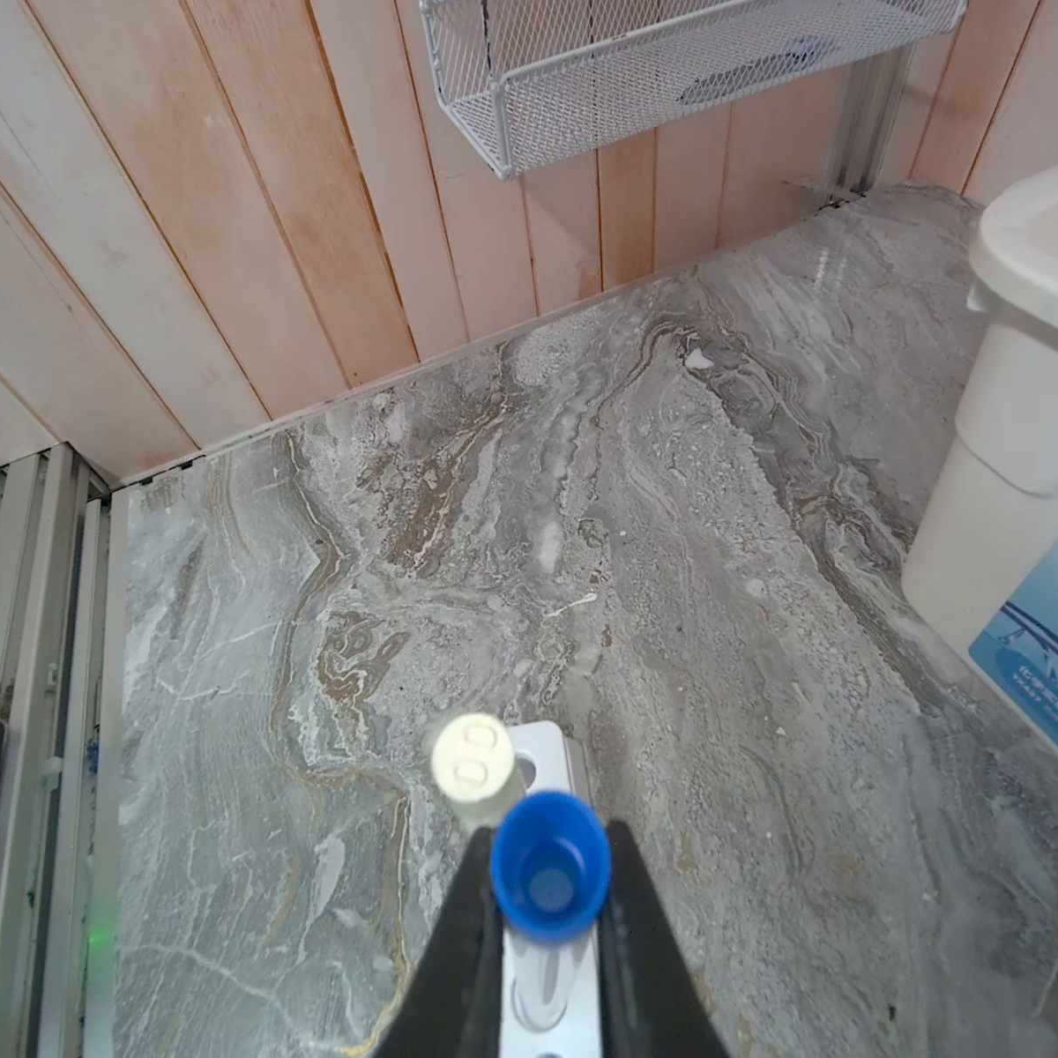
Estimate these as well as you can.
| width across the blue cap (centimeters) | 1.5 |
